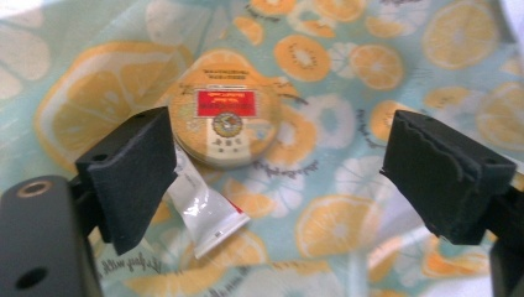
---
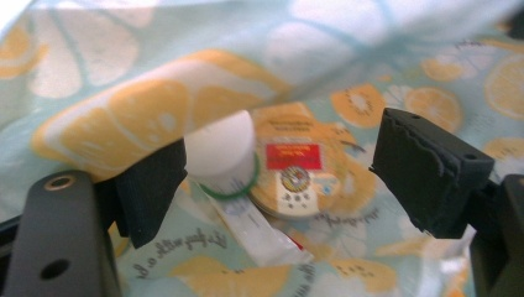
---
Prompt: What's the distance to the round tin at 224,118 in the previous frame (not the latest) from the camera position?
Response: 16.7 cm

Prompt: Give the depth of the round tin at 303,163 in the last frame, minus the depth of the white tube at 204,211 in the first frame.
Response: 2.7 cm

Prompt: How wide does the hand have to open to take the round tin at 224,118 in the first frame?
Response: 7.2 cm

